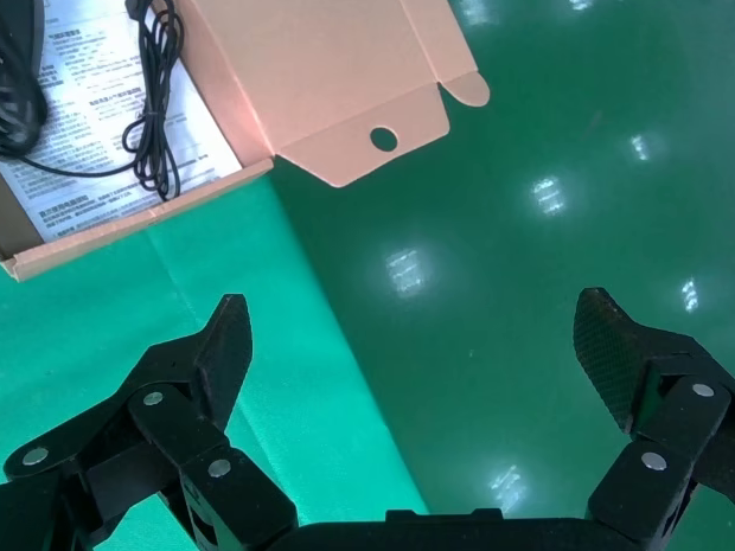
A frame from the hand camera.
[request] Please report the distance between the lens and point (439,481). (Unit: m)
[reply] about 0.488 m
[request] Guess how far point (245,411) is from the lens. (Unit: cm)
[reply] about 39.8 cm
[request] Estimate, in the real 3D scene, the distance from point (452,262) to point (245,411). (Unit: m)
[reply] about 0.256 m
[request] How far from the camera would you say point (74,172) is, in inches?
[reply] about 14.1 in
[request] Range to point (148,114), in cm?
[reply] about 38.6 cm
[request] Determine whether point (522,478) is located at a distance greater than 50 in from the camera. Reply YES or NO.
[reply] NO
